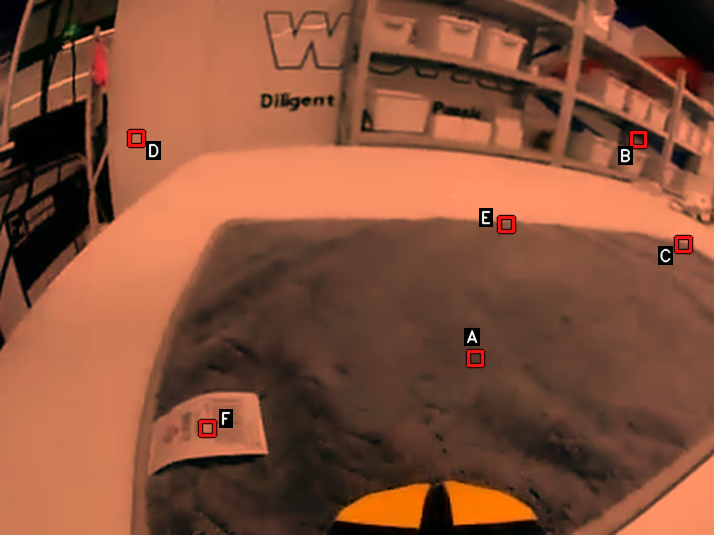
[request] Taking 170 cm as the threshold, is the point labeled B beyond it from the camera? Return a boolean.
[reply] true
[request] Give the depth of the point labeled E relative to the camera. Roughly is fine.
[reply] The photo places the point labeled E at a depth of 39 cm.
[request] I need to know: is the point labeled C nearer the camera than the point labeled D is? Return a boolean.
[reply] true
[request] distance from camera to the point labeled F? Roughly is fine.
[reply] The point labeled F lies at roughly 13 cm from the camera.
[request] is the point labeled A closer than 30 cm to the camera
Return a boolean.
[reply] true
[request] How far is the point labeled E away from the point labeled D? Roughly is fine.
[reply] The distance from the point labeled E to the point labeled D is 260 cm.
